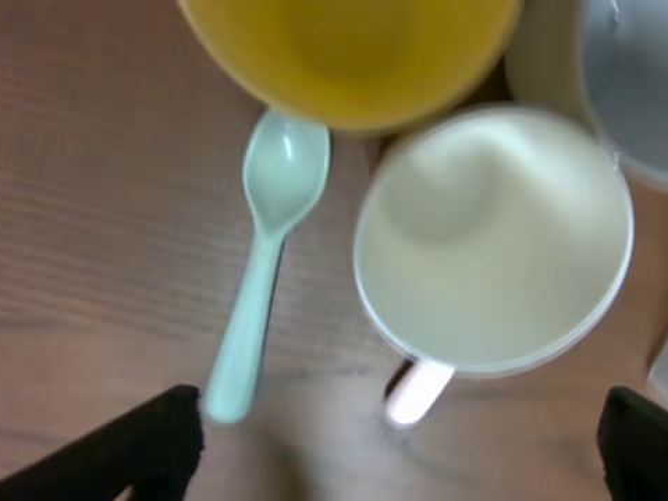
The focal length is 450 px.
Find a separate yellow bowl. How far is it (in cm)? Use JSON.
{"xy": [358, 64], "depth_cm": 17.9}
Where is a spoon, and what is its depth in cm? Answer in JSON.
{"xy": [287, 155], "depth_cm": 18.0}
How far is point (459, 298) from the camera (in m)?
0.167
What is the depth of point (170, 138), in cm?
18.2
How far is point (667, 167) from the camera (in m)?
0.125
